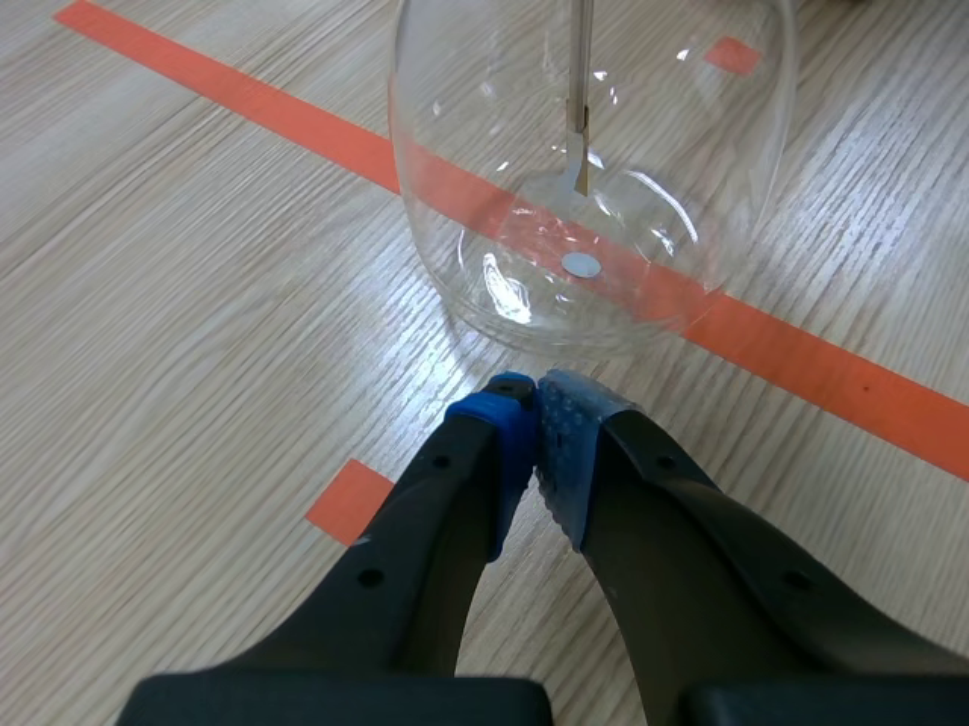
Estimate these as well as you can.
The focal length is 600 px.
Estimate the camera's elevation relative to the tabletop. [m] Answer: 0.148 m
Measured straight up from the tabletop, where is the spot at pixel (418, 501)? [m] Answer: 0.071 m
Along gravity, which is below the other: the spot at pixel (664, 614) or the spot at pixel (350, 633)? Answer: the spot at pixel (664, 614)
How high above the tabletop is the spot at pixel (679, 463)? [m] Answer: 0.060 m
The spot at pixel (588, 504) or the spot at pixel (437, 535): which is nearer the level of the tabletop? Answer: the spot at pixel (588, 504)
